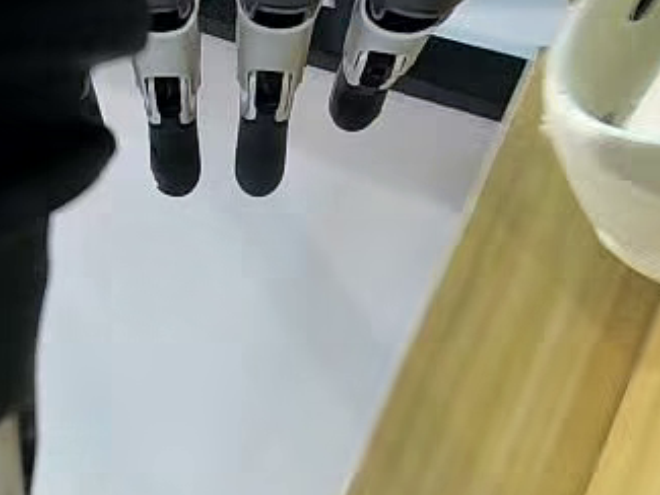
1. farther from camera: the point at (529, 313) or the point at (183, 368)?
The point at (183, 368) is the more distant one.
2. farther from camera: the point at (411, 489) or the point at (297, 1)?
The point at (411, 489) is the more distant one.
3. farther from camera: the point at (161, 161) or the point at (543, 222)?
The point at (543, 222) is the more distant one.
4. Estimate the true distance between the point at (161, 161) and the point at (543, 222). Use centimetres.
They're about 16.2 cm apart.
